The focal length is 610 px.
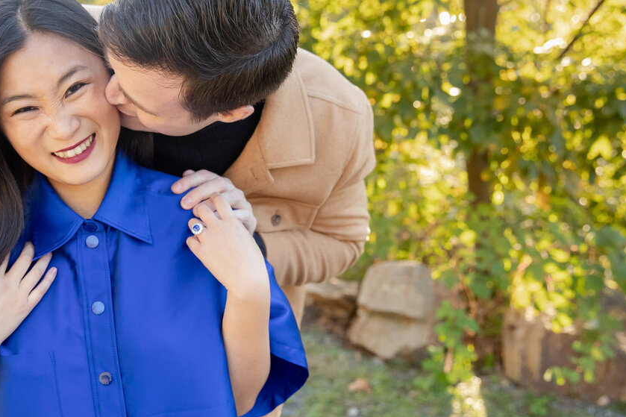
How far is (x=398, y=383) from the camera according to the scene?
4.00 metres

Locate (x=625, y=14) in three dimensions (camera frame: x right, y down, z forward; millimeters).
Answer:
(1745, -1088, 3629)

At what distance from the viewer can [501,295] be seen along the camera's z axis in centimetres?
418

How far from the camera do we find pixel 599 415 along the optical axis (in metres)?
3.72

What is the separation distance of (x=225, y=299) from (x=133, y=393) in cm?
28

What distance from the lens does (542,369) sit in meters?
3.89

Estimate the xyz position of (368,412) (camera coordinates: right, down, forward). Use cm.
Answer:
(33, 122, 371)

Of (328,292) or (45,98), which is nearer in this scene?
(45,98)

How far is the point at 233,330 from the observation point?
1.31 m

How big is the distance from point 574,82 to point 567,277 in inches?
40.5

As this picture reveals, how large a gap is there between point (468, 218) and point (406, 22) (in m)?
1.18

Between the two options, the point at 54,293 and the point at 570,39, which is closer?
the point at 54,293

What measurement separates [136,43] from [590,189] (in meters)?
3.14

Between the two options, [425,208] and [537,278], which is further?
[425,208]

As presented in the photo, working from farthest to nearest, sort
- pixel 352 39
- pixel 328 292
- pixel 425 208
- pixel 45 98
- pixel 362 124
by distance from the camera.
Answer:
pixel 328 292, pixel 425 208, pixel 352 39, pixel 362 124, pixel 45 98

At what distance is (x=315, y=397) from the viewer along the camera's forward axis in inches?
150

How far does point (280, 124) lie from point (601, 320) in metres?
2.66

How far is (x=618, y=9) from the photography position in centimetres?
358

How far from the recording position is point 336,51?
321 centimetres

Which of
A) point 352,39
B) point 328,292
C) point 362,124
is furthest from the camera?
point 328,292

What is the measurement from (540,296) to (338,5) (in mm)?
1969

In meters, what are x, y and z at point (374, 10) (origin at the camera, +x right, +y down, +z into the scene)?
(0.33, -1.10, 3.46)

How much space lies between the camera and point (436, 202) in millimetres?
3861
